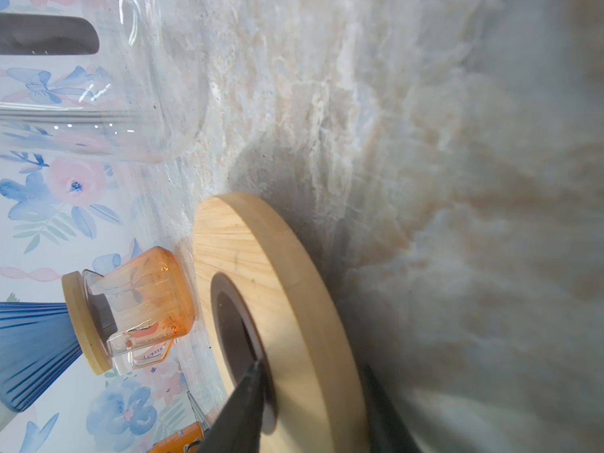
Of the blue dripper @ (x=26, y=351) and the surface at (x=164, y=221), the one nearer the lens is the blue dripper @ (x=26, y=351).
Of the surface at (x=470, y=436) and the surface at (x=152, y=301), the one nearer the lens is the surface at (x=470, y=436).
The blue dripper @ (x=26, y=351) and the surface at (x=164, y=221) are 15 cm apart.
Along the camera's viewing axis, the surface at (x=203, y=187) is 18 cm out.
